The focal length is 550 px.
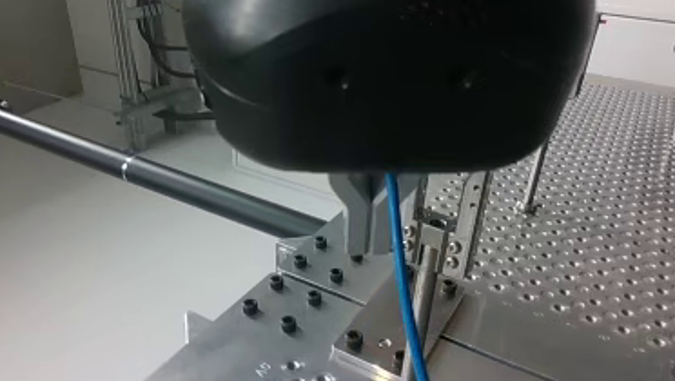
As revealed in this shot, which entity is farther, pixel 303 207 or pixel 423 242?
pixel 303 207

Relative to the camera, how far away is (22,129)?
2.154ft

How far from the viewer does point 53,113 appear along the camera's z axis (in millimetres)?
2485

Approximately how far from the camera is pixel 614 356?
33.3 centimetres

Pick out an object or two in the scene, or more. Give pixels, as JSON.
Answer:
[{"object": "blue cable", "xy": [405, 302]}]

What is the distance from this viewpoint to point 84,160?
2.030 feet

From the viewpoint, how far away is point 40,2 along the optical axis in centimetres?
240.5

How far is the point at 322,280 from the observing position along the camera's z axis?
1.255ft

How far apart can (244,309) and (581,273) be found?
0.813 feet

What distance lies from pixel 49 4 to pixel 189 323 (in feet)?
8.38

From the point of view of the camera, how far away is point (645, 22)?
48.94 inches

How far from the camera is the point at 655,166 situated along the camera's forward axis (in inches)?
23.28

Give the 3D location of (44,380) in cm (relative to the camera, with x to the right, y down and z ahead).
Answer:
(-63.7, 41.2, 117.9)

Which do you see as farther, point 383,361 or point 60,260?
point 60,260

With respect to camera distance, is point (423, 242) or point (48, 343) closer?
point (423, 242)

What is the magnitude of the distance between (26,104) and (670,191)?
8.567ft

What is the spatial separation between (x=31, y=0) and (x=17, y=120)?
6.784 ft

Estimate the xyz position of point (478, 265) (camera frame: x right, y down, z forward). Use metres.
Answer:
(0.104, 0.056, 0.410)
